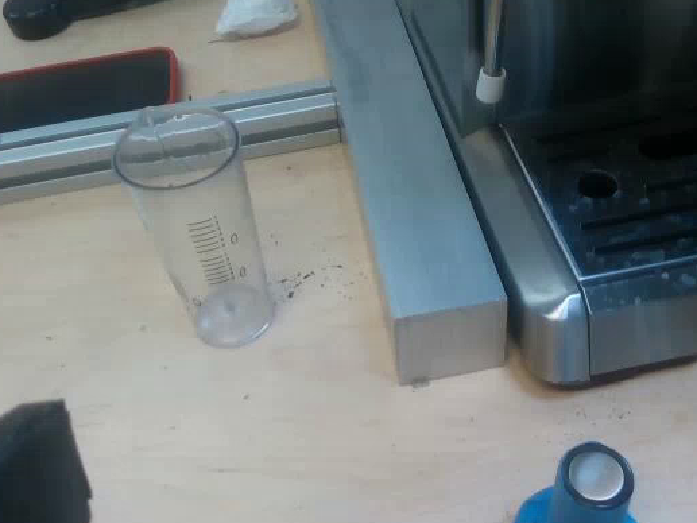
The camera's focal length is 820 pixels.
Need the closer of the crumpled white wad at (259,6) and the thin aluminium rail at (53,152) to the camera. thin aluminium rail
How far into the scene is pixel (626,348), counting from the camera in cm? Round it. 35
Could you tell me how far apart pixel (11,47) and pixel (200,197) really are in cm? Round it. 37
Tell me how far into the scene the pale wooden table at (208,430) sits, measured from the camera. Use cm. Round it. 38
Which of the thick square aluminium bar at (403,161) and the stainless steel espresso machine at (545,309) is the camera farther from? thick square aluminium bar
Could you estimate how far pixel (390,90) is from the camera in cm? Round it. 46
Is distance camera to pixel (681,3) smaller than 60 cm? Yes or no? Yes
Length of the straight line joining the thick square aluminium bar at (403,161) and the pale wooden table at (208,430) in cm? Round it. 16
